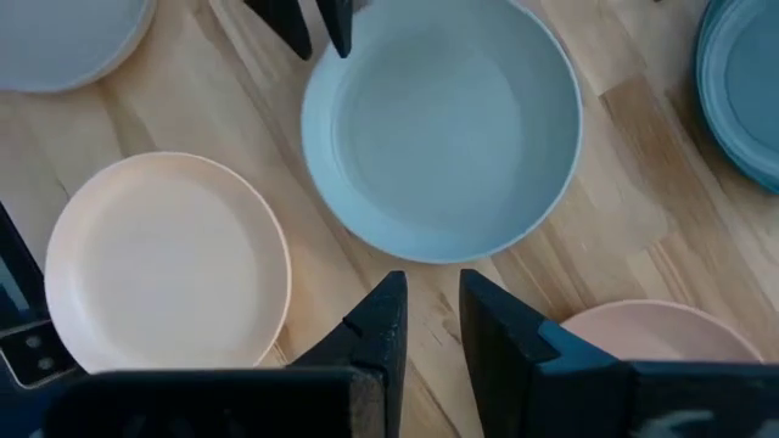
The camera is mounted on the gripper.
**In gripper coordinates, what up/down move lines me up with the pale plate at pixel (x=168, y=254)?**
Go 0.080 meters down.

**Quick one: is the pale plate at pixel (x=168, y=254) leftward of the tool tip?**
yep

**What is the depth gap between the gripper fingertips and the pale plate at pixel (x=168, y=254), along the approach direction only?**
Close to 0.185 meters.

